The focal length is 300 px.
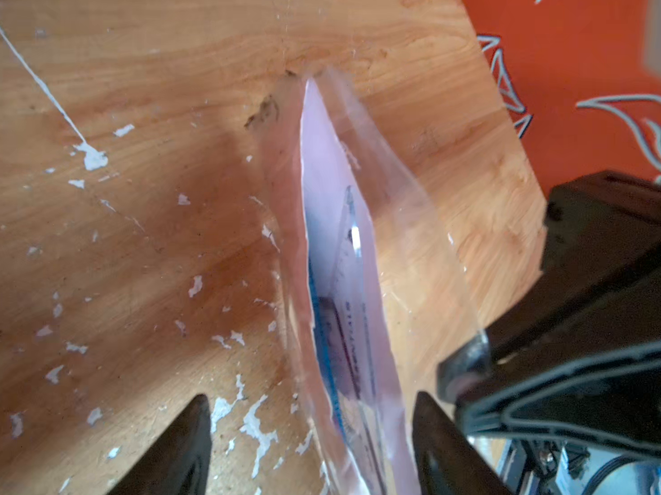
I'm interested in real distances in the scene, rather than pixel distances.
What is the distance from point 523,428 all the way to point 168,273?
16.0cm

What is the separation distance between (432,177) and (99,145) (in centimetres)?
28.8

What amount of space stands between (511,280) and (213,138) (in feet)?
1.224

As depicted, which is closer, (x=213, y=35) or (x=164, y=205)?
(x=164, y=205)

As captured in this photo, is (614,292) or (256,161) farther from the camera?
(256,161)

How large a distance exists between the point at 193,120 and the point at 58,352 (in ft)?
0.423

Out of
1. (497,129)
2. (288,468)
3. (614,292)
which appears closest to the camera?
(614,292)

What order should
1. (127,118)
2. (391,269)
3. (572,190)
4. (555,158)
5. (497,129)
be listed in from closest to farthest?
(572,190) → (127,118) → (391,269) → (497,129) → (555,158)

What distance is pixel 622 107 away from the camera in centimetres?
50.3

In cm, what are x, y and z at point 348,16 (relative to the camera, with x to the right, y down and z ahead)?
(1.6, -20.9, 28.6)

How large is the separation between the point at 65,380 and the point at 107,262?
1.90 inches

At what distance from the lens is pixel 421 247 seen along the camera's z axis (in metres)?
0.289

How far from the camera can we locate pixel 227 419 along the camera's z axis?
6.17 inches

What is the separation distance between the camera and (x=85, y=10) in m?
0.146

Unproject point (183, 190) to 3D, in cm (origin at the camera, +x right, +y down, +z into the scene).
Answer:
(-8.3, -3.0, 16.3)

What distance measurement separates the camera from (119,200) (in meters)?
0.142

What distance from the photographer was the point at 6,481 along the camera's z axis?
0.344 feet

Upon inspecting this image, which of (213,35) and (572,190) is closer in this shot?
(572,190)

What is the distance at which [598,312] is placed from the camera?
0.094 metres

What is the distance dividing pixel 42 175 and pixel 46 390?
87mm

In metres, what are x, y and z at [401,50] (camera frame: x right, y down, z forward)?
(0.078, -0.206, 0.336)

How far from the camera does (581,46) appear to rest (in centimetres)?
48.4

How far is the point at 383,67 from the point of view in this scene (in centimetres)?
30.6
